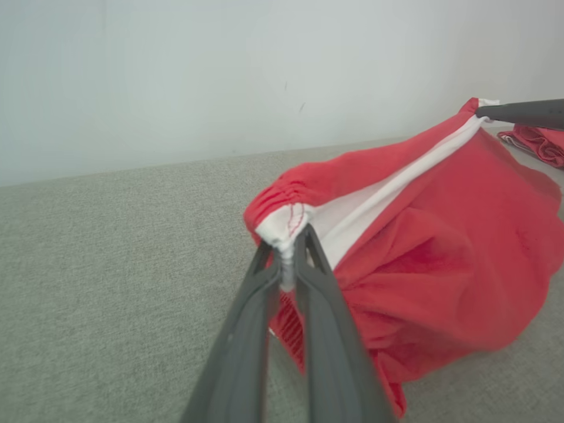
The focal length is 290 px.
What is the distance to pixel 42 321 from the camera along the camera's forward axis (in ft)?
0.483

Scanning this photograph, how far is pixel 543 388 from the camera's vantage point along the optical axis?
5.62 inches

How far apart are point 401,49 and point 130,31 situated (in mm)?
430

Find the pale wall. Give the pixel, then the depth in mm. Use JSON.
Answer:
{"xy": [143, 77], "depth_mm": 378}

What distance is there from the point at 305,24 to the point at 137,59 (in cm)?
23.8

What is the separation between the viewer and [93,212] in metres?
0.221

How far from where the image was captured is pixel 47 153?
380 mm

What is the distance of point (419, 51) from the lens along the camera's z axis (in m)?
0.517

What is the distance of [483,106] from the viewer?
11.09 inches

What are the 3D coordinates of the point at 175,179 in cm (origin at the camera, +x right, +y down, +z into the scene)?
(-10.2, -3.1, 27.5)

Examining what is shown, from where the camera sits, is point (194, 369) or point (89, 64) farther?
point (89, 64)

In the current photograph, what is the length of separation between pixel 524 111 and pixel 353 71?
0.303 m

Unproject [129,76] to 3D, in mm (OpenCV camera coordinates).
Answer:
(-197, -176, 371)

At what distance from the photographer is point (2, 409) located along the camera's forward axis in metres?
0.115

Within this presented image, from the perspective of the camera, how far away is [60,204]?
230 millimetres

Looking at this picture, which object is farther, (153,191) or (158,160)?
(158,160)

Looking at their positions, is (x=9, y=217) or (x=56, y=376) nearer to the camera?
(x=56, y=376)

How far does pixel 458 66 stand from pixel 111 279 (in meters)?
0.697
